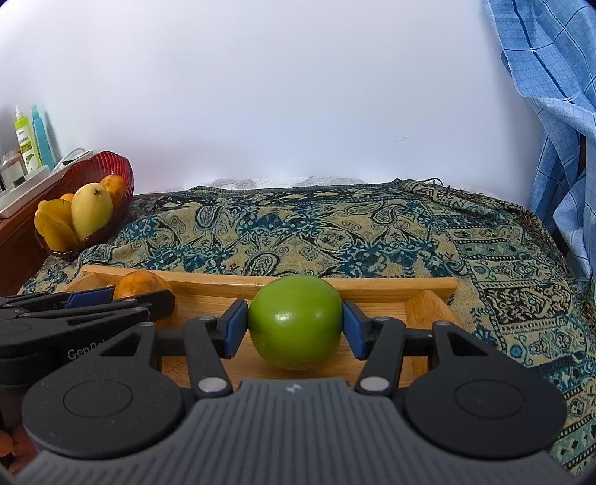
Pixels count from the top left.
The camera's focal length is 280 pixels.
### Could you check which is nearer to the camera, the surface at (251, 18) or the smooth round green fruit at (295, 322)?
smooth round green fruit at (295, 322)

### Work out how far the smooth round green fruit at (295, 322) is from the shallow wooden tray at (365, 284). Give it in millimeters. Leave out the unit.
98

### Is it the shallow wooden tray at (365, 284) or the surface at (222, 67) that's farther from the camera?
surface at (222, 67)

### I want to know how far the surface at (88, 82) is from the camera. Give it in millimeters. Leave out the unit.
441

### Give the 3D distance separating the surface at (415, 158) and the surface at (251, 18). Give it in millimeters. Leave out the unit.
386

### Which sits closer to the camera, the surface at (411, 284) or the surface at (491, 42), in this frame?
surface at (411, 284)

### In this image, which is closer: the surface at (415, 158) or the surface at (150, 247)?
surface at (150, 247)

